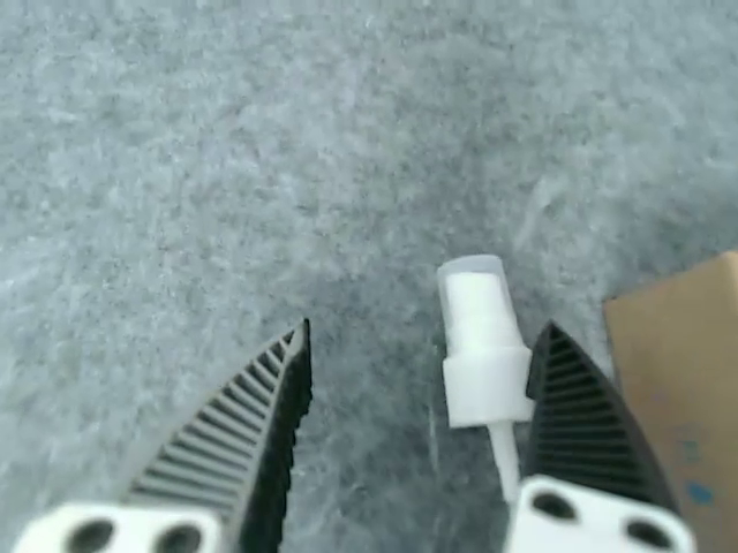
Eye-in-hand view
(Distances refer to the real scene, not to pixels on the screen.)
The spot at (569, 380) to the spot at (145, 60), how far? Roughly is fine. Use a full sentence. As the crow flies, the spot at (569, 380) to the spot at (145, 60) is 152 millimeters.
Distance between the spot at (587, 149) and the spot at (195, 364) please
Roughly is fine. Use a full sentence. The real-world distance between the spot at (587, 149) and the spot at (195, 364) is approximately 134 millimeters.
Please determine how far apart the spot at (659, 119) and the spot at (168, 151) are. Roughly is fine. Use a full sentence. From the spot at (659, 119) to the spot at (168, 151) it is 154 millimeters.
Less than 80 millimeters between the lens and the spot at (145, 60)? No.
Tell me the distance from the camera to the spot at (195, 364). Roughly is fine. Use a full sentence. The spot at (195, 364) appears at a camera distance of 140 millimeters.
